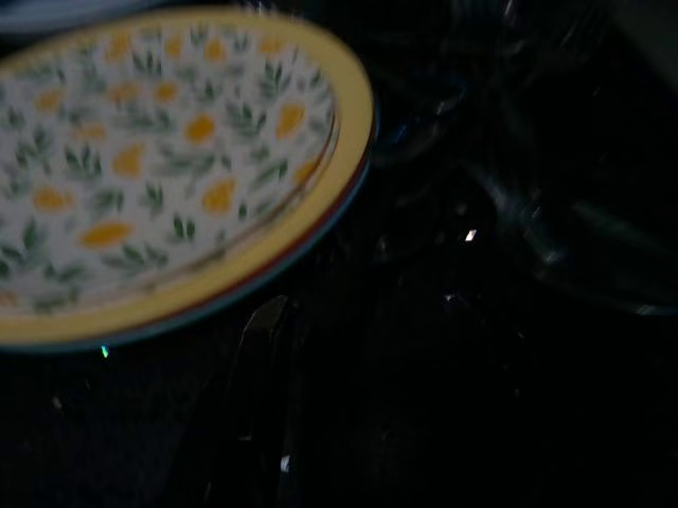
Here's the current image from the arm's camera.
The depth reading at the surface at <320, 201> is 0.151 m.
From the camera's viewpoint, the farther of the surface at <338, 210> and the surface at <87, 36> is the surface at <87, 36>.
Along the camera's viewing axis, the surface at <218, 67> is 0.219 m out.
